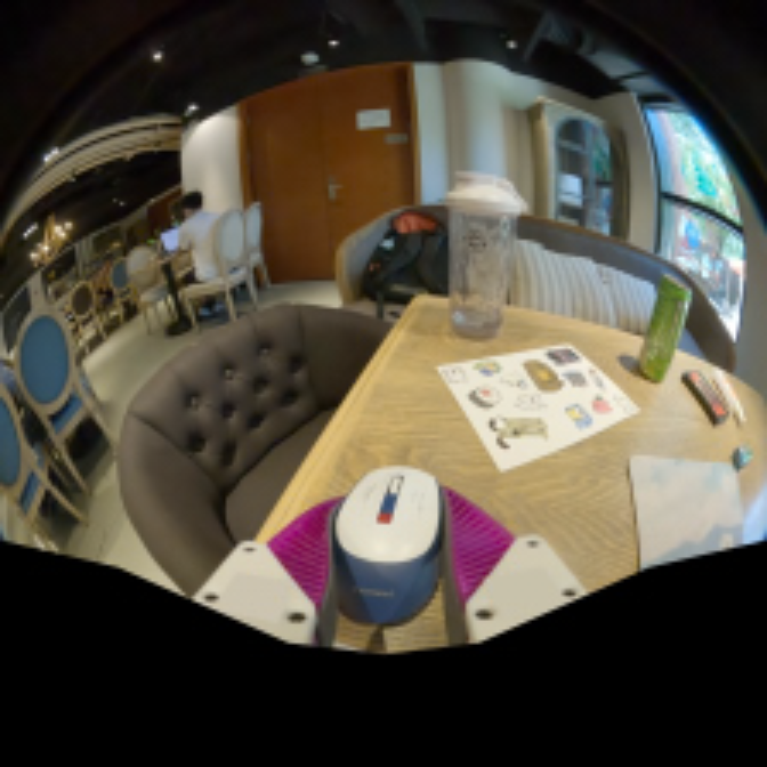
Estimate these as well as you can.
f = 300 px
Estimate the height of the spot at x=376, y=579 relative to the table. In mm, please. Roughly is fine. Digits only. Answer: 75
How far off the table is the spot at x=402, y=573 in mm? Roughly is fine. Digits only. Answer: 79
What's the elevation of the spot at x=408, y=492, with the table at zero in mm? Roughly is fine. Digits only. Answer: 79
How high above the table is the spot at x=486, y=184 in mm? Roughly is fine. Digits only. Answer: 208
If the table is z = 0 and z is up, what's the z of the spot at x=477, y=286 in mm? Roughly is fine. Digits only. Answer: 78
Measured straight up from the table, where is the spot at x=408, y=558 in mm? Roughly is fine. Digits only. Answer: 85
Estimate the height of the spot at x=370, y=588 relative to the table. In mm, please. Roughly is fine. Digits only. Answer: 69
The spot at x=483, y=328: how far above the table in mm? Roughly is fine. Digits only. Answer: 21
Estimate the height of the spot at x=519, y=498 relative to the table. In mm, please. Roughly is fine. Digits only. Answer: 0
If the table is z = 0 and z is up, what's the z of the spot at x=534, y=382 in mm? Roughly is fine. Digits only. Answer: 0
